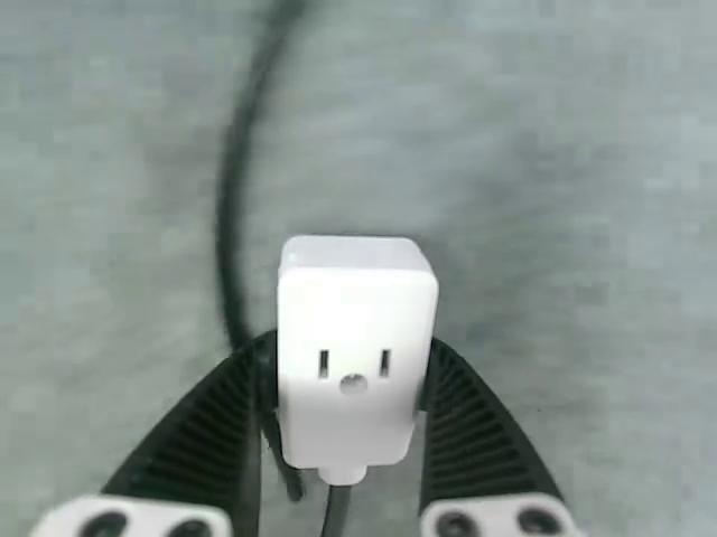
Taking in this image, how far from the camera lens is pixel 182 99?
0.10 meters

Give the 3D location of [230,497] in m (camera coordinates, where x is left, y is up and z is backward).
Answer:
(0.023, -0.037, -0.082)

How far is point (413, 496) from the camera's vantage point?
15.0 centimetres

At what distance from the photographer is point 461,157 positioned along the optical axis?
120 millimetres

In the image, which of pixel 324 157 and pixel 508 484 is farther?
pixel 324 157

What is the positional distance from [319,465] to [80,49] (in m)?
0.10

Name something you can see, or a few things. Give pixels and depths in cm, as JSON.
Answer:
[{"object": "white outlet socket", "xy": [356, 314], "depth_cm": 10.2}]

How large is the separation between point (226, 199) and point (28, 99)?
0.127 ft

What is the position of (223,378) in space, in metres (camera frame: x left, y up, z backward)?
(0.030, -0.022, -0.102)

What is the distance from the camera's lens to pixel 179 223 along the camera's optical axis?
10.6cm

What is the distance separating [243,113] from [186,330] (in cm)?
4.9

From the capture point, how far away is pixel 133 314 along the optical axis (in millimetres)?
109

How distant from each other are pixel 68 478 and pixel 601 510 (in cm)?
16.5

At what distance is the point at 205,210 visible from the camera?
10.7 cm

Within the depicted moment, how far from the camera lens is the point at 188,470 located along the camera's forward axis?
0.08m

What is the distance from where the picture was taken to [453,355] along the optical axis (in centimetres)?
11.5

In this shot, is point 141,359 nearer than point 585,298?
Yes

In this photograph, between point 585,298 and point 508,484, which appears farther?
point 585,298
